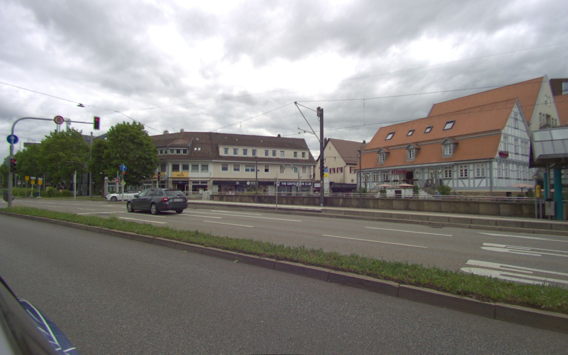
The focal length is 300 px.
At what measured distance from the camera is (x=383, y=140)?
147 feet

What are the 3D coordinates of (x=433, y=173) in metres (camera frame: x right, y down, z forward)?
(16.48, -0.33, 31.60)

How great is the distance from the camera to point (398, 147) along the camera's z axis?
40.2 m

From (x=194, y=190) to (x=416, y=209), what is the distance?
45130 mm

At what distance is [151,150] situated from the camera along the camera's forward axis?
4466 cm

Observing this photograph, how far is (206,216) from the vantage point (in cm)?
1680

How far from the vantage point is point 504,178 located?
100 feet

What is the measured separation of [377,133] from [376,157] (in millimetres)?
6495

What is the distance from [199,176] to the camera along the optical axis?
2035 inches

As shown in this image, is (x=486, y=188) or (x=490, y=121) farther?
(x=490, y=121)

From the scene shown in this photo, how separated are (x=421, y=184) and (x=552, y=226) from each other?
23.4m

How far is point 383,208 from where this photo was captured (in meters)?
20.2

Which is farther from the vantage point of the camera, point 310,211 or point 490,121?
point 490,121

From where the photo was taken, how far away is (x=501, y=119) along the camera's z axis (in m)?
31.9

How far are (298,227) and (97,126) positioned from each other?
1848 centimetres

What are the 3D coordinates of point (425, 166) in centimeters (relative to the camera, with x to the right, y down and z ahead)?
(1729, -116, 3490)

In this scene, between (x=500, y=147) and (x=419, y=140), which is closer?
(x=500, y=147)

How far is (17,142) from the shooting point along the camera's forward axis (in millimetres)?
18659

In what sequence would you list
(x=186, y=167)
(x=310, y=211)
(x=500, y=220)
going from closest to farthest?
(x=500, y=220), (x=310, y=211), (x=186, y=167)

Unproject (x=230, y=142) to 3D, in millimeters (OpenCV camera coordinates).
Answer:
(-9499, -6261, 56373)

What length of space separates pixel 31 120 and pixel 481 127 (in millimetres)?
41149

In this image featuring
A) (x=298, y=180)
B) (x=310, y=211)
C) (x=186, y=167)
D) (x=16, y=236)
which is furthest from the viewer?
(x=298, y=180)

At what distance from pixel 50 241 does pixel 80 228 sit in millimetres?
1551
